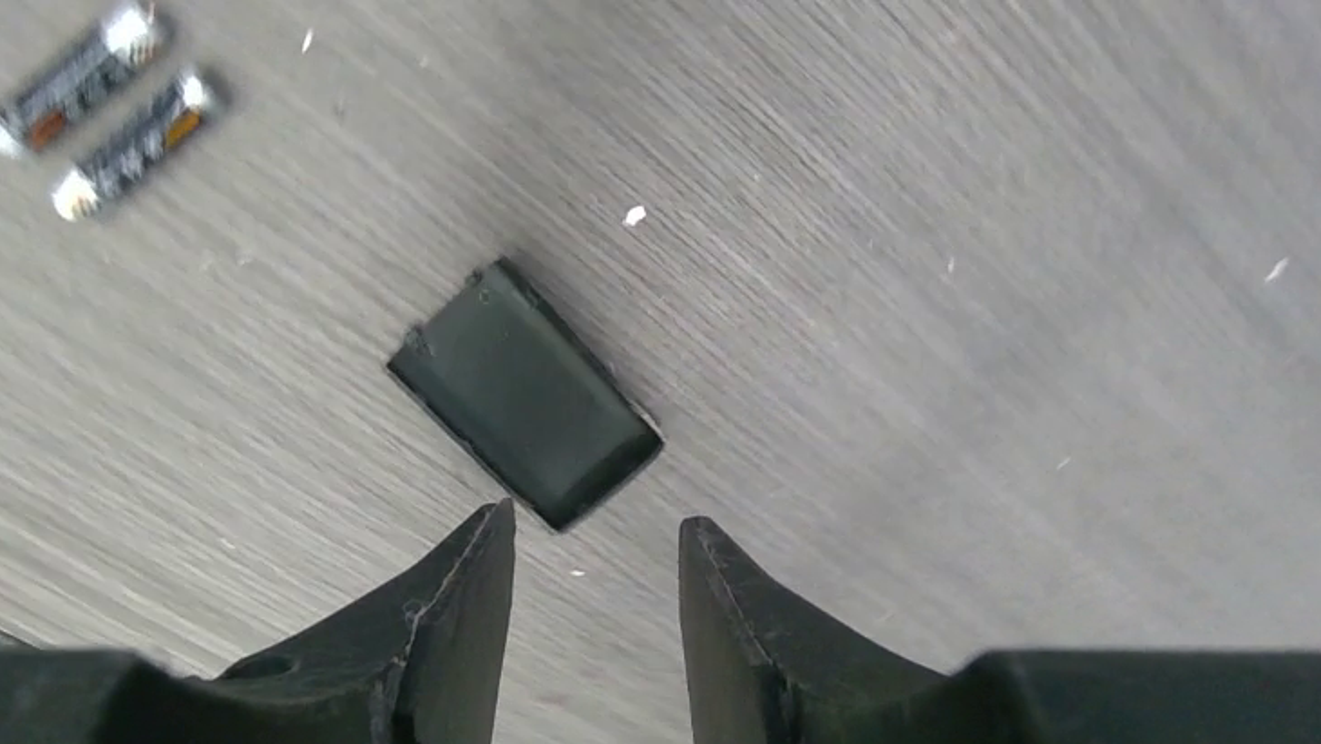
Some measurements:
Report the depth value at the batteries. Roughly is fine. Spell it out.
one hundred seventy millimetres

Report the depth value at the small dark cover plate. Roughly is fine. Spell it out.
one hundred ninety-eight millimetres

How wide should I open the fingers to get around the small dark cover plate? Roughly is fine. Spell it out.
forty-one millimetres

I'm curious how long the small dark cover plate is. Roughly is fine. Spell it out.
sixty-five millimetres

